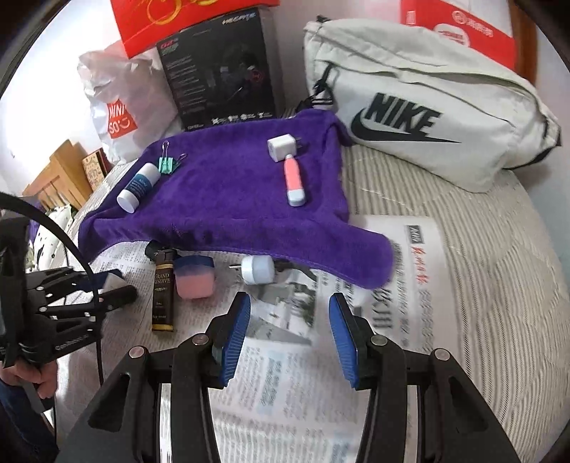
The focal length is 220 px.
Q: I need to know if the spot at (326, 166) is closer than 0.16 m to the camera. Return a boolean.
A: false
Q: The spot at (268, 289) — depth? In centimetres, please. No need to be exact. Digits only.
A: 17
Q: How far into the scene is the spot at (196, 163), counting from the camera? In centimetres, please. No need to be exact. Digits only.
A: 30
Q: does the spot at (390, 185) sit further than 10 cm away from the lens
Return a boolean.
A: true
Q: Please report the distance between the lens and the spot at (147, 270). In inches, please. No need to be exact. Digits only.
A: 8
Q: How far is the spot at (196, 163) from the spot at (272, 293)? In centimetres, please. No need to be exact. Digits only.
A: 25
